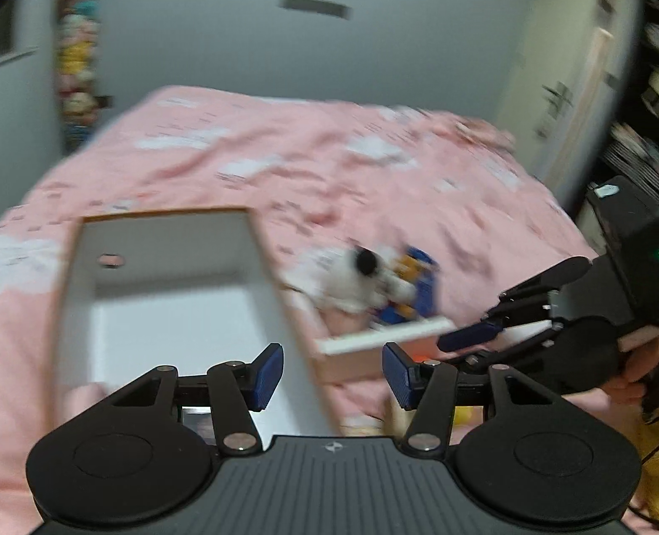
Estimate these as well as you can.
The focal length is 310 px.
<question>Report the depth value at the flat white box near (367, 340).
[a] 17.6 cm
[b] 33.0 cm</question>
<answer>b</answer>
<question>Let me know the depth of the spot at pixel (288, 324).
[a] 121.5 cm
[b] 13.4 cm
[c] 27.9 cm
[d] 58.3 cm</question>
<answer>c</answer>
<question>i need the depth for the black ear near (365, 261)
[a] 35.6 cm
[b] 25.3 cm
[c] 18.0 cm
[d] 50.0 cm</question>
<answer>a</answer>
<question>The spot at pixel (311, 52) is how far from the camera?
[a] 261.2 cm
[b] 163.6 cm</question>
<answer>b</answer>
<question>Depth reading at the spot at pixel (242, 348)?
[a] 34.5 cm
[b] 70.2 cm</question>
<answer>a</answer>
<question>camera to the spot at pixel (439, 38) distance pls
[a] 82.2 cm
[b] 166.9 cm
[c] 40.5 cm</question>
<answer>b</answer>
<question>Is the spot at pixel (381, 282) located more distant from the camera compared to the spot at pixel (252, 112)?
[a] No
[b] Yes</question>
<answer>a</answer>
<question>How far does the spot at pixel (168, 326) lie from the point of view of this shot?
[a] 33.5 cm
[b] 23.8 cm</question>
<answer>a</answer>
